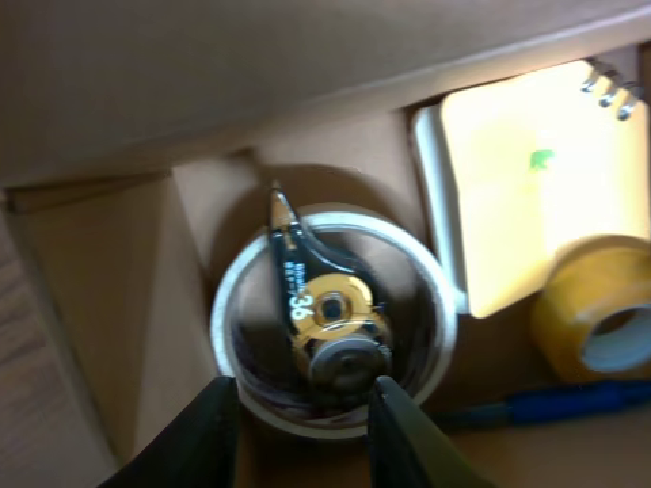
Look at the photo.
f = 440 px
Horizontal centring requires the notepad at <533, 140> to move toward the left.
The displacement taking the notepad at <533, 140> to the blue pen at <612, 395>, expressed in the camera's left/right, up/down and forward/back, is 3.6 centimetres right, 9.2 centimetres down and 1.1 centimetres forward.
